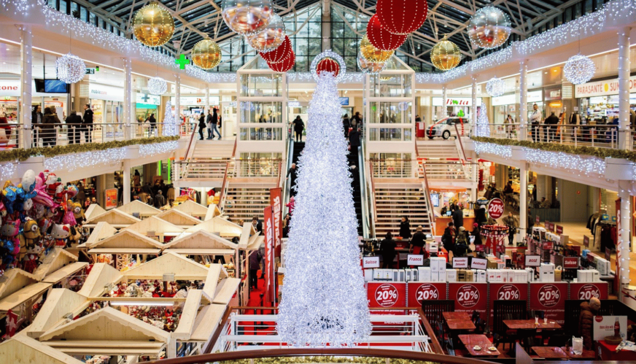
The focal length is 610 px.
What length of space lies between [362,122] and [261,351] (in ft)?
73.6

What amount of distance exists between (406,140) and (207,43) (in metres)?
10.0

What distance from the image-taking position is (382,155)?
2316 cm

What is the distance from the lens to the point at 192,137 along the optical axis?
25188 millimetres

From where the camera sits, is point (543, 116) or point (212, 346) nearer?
point (212, 346)

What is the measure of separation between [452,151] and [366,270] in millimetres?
14882

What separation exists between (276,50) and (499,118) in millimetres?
25435

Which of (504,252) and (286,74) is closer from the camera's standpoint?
(504,252)

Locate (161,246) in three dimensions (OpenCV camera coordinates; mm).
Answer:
(-2815, 1148, 11008)

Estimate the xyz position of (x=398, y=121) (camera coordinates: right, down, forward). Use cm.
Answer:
(295, -223, 2248)

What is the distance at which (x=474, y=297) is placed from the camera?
37.1ft

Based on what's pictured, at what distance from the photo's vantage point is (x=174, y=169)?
2239 centimetres

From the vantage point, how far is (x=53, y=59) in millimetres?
18250

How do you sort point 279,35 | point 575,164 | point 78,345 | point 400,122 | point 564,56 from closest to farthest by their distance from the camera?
point 78,345 → point 279,35 → point 575,164 → point 564,56 → point 400,122

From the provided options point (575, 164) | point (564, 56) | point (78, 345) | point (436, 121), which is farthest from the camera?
point (436, 121)

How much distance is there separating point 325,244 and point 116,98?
21.0 metres

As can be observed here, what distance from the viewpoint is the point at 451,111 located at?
3903 centimetres

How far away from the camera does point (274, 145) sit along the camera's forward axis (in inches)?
907

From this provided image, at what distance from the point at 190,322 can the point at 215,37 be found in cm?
2273

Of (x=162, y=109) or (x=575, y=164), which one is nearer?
(x=575, y=164)

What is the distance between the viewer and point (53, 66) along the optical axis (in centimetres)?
1952

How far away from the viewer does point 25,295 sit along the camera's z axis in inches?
317

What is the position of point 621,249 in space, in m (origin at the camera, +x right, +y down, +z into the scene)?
(6.37, 1.42, 12.88)
